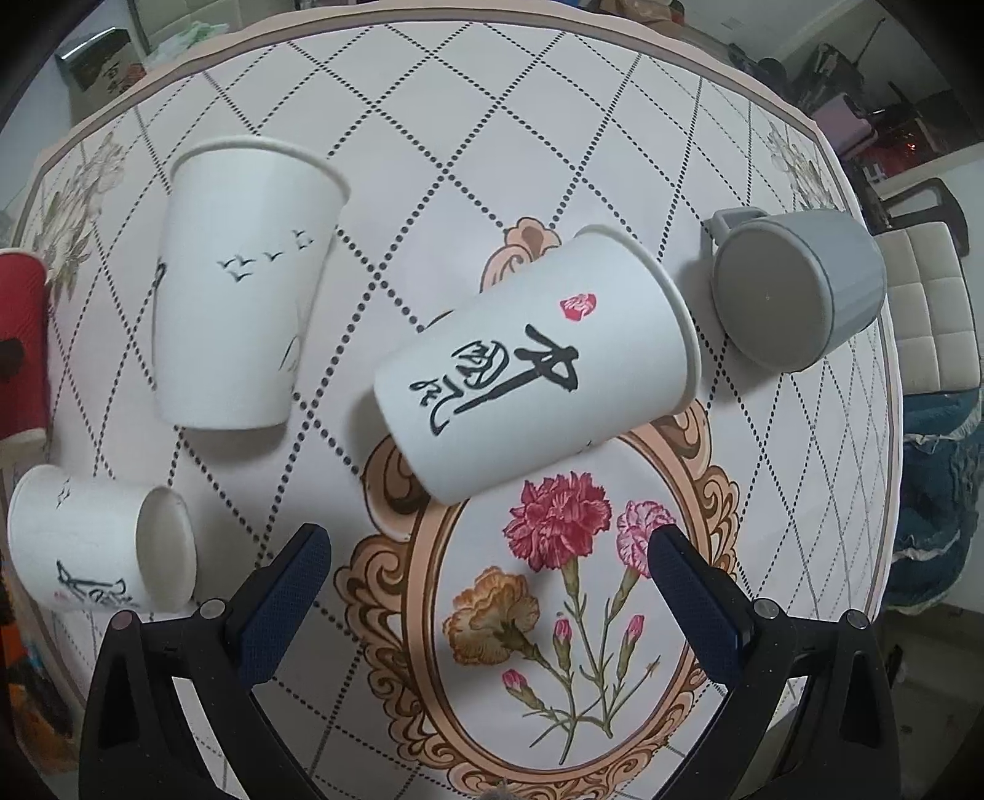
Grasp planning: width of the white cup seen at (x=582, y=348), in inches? 2.1 inches
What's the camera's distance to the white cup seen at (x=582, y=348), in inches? 3.8 inches, roughly.
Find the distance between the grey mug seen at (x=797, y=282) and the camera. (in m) That's 0.116 meters.
